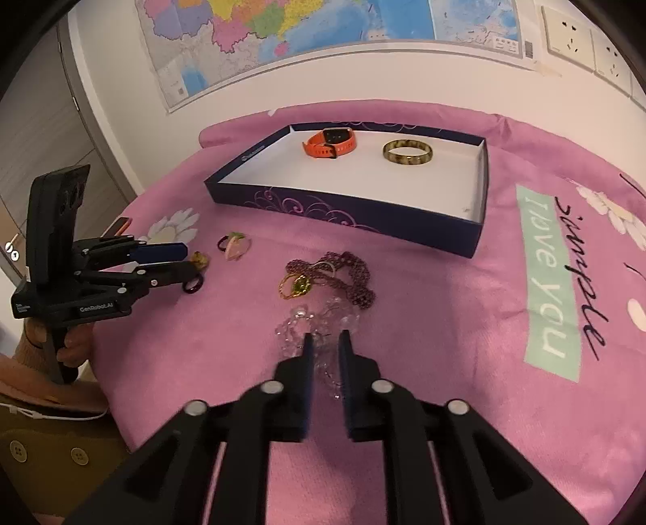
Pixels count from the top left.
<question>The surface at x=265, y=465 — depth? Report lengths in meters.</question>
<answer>It's 0.048m away.</answer>
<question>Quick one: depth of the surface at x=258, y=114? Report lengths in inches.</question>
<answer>Approximately 17.7in.</answer>
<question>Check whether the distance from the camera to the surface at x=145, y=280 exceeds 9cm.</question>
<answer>yep</answer>
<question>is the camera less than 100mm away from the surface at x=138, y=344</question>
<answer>nope</answer>
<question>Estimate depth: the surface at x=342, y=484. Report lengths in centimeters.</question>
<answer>That's 8.9cm.</answer>
